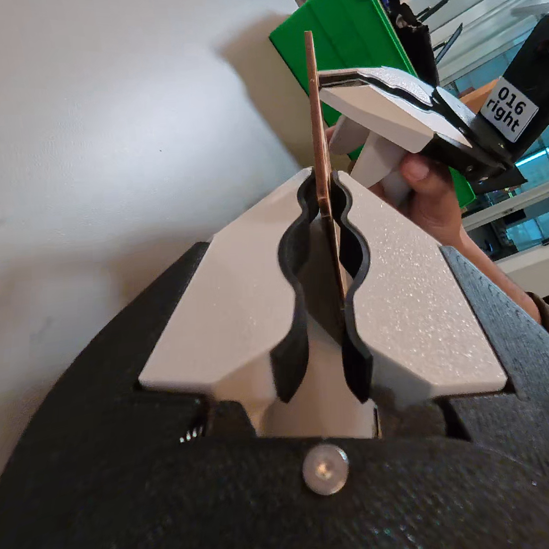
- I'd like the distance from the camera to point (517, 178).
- 185.3 centimeters
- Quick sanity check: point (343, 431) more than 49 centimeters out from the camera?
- No
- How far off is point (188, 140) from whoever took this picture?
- 19.2 centimeters
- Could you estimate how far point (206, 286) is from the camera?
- 8.8 centimeters
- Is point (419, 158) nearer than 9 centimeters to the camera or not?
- No
